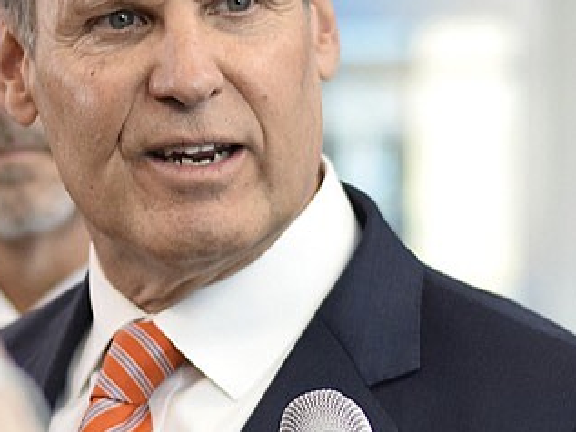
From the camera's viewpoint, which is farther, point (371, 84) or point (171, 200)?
point (371, 84)

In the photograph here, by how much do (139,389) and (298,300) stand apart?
0.22m

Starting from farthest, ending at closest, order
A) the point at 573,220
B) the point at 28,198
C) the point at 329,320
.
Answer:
the point at 573,220
the point at 28,198
the point at 329,320

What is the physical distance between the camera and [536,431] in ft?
7.26

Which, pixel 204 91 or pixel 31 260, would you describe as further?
pixel 31 260

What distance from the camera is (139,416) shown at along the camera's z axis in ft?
7.98

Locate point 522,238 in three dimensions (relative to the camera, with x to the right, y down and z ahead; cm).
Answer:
(95, 9, 828)

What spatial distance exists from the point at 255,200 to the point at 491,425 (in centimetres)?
42

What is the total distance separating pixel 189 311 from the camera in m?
2.45

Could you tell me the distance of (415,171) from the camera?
8.50 m

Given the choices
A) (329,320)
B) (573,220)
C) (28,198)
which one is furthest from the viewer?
(573,220)

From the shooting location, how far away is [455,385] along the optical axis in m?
2.32

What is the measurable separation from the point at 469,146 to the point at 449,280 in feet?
19.8

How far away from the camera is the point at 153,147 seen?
2502 millimetres

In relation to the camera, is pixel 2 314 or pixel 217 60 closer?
pixel 217 60

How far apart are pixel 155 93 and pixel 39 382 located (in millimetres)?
434

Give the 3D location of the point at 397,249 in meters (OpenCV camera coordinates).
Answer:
(0.13, 0.04, 2.48)

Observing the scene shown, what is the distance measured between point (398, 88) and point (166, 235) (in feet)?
20.4

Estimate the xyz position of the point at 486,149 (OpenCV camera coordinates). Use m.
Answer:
(0.82, -0.28, 8.47)

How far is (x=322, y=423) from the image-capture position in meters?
1.93

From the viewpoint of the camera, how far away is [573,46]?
826 centimetres

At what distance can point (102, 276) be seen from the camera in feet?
8.63

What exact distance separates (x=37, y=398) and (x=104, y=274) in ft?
0.60
